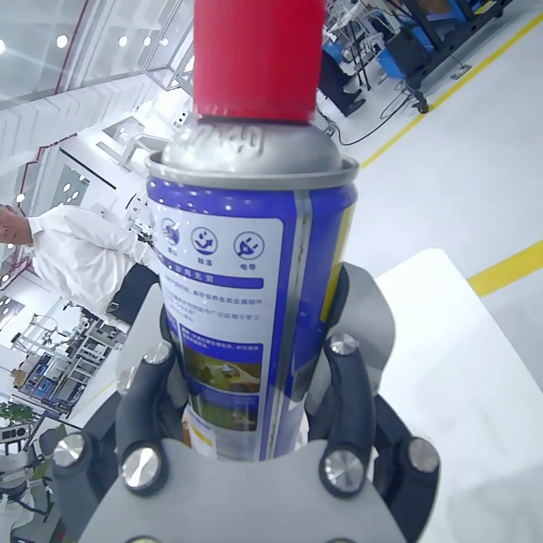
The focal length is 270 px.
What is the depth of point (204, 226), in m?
0.064
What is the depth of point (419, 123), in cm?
178.8
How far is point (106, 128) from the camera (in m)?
5.415
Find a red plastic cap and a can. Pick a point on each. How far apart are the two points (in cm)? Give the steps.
Red plastic cap: pixel (257, 52), depth ≈ 5.8 cm
Can: pixel (253, 208), depth ≈ 6.1 cm
Difference in the image plane ≈ 3.5 cm
Depth difference = 6.1 - 5.8 = 0.3 cm
Distance = √(difference in the image plane² + depth difference²) = √(3.5² + 0.3²) = 3.5 cm
